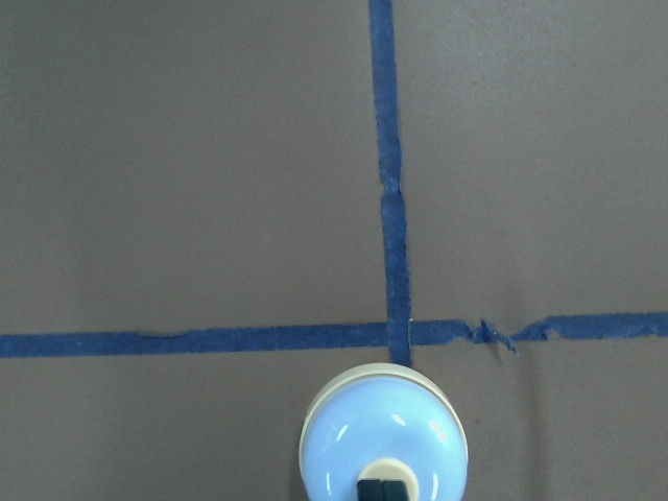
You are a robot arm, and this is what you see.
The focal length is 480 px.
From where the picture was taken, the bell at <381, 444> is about 6.5 in away.
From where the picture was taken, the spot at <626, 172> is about 7.7 in away.
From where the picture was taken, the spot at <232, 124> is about 8.1 in away.
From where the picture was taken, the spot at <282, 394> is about 7.8 in away.
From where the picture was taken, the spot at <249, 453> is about 7.8 in away.
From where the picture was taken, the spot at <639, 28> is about 7.8 in away.
